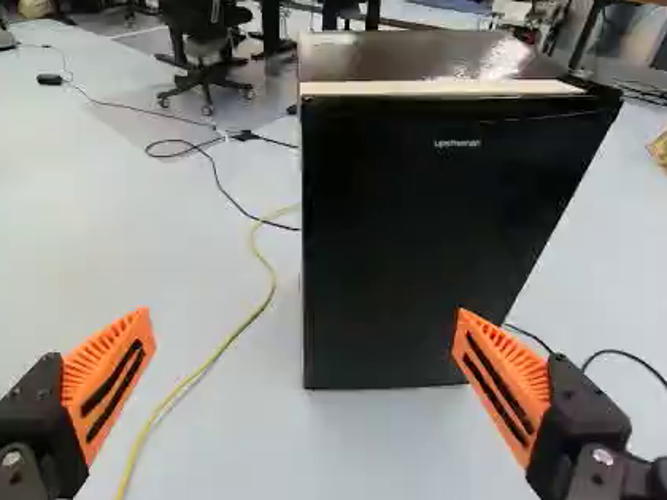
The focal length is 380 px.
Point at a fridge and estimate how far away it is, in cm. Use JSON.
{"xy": [440, 224], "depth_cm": 66.2}
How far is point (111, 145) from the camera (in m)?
2.143
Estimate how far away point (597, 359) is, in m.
1.107
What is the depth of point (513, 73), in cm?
61.3
